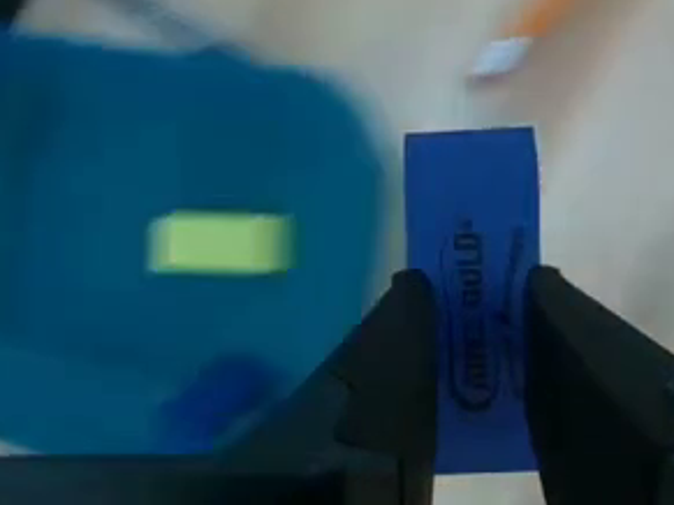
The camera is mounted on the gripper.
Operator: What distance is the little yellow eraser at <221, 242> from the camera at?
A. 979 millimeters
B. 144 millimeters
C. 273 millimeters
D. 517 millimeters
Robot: C. 273 millimeters
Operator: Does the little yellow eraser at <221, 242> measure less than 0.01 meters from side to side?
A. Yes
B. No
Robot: B. No
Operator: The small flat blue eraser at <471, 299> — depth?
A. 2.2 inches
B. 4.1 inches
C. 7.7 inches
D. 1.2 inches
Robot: B. 4.1 inches
